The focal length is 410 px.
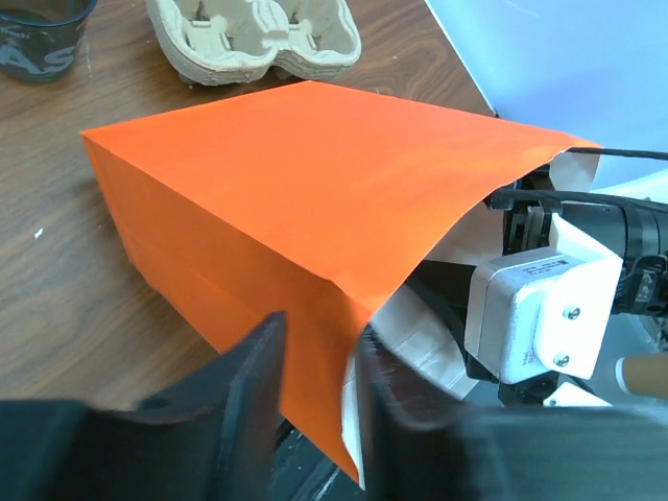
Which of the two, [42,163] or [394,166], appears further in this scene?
[42,163]

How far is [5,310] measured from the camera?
286 mm

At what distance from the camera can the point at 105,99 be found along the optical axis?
353 millimetres

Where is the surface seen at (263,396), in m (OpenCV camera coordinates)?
(-0.015, 0.027, 0.077)

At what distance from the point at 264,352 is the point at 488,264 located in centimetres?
9.2

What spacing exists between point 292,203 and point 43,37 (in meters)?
0.25

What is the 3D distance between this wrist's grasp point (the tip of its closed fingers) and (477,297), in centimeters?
6.0

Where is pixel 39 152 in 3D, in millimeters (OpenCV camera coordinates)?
(-238, -80, 317)

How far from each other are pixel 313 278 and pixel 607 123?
0.72 meters

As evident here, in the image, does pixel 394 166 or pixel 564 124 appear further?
pixel 564 124

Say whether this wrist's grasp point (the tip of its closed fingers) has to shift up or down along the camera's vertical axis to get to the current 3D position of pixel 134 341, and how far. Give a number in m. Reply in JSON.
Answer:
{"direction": "down", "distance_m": 0.047}

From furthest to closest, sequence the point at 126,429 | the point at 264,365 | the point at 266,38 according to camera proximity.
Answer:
the point at 266,38 > the point at 264,365 > the point at 126,429

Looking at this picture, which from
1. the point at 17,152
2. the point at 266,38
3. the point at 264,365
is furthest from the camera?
the point at 266,38

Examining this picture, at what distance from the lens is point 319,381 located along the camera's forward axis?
0.14 m

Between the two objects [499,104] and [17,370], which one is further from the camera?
[499,104]

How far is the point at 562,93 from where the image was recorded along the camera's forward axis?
0.67 meters

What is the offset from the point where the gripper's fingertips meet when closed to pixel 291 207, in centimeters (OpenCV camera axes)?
(-1.0, -4.2, 0.4)

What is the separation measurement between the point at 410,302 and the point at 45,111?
0.33 metres

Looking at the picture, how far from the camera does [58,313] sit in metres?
0.30

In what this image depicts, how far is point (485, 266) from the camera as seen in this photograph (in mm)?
152

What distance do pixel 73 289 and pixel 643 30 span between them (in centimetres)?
75.3

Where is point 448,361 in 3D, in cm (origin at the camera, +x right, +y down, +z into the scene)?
(7.5, 7.5, 28.3)

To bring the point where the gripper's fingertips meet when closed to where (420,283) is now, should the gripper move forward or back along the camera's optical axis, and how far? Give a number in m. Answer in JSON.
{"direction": "forward", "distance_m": 0.128}

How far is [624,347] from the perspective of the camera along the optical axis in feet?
2.48

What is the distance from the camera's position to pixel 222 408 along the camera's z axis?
0.07 meters

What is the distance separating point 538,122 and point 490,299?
68.9 centimetres

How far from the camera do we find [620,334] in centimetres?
75.9
